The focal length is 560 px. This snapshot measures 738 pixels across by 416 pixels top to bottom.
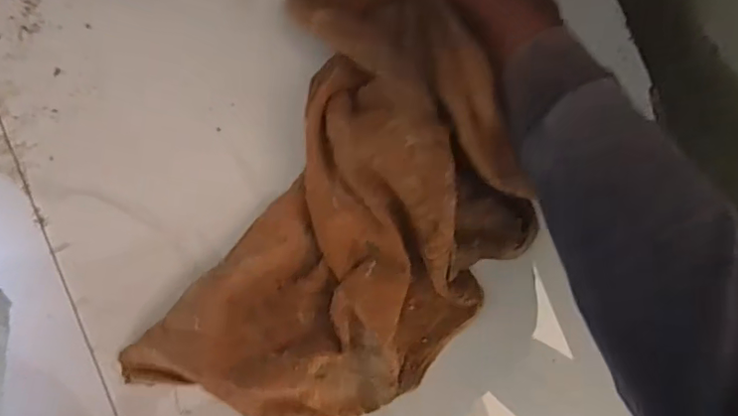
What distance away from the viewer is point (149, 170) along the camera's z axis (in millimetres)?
421

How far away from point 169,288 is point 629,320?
0.311m

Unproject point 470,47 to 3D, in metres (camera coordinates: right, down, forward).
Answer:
(0.064, -0.101, 0.353)

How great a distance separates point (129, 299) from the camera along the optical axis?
41.5 centimetres

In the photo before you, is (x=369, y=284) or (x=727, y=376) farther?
(x=369, y=284)

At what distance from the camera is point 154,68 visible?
0.423m

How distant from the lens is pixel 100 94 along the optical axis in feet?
1.380

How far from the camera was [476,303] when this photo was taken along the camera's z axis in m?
0.421

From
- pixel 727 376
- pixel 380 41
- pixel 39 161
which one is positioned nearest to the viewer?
pixel 727 376

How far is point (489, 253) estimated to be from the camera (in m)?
0.424

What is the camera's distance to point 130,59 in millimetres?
421

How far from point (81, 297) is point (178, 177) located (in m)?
0.113

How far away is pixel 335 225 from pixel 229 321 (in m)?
0.100

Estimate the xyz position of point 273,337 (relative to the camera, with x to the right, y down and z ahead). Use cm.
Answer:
(-6.9, 9.3, 40.1)

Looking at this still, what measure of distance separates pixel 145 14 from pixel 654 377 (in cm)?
41.1

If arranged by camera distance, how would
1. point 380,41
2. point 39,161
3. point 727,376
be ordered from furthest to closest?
point 39,161 > point 380,41 > point 727,376

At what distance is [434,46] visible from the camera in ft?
1.207

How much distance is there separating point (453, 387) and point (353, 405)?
0.262 ft

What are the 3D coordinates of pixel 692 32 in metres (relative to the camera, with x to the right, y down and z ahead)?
(0.233, -0.127, 0.409)

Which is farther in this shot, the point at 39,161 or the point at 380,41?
the point at 39,161

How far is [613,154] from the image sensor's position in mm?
293

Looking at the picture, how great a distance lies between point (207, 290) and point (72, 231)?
0.120 m
